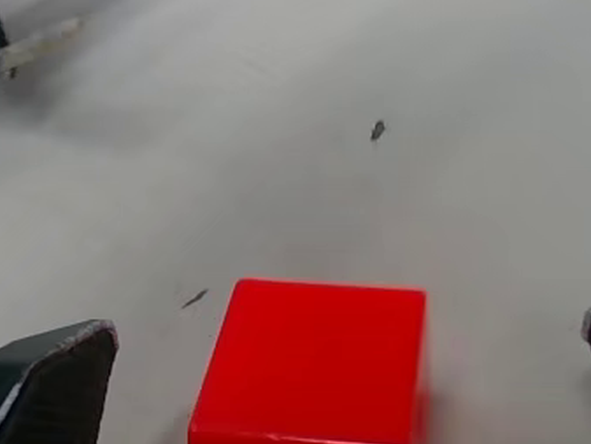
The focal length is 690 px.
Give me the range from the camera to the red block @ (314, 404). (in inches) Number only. 3.5
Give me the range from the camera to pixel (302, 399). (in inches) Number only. 3.5
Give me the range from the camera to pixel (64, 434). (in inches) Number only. 3.1
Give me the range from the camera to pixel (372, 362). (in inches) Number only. 3.6
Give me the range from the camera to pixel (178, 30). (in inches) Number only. 9.0
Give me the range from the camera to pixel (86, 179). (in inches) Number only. 7.1
